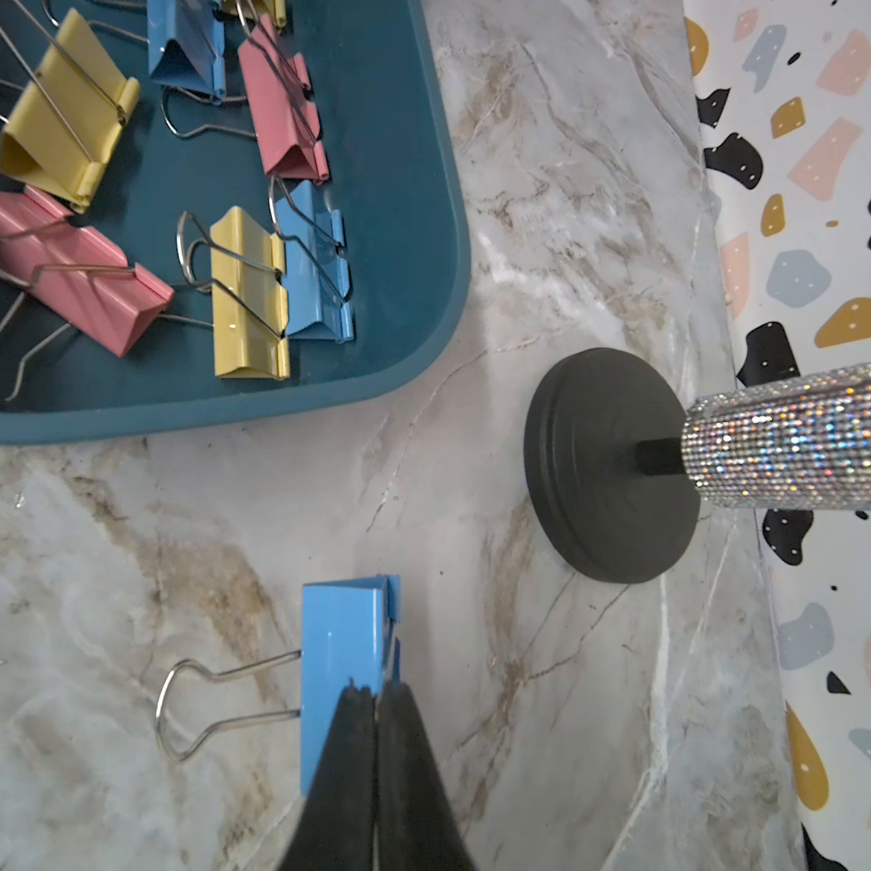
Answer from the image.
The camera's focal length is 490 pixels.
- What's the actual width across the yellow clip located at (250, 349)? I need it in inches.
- About 1.1 in.
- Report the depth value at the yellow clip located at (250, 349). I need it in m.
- About 0.168 m.
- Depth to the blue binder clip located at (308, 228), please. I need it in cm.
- Around 18.2 cm.
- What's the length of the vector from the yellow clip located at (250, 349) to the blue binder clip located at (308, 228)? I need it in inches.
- Around 2.0 in.
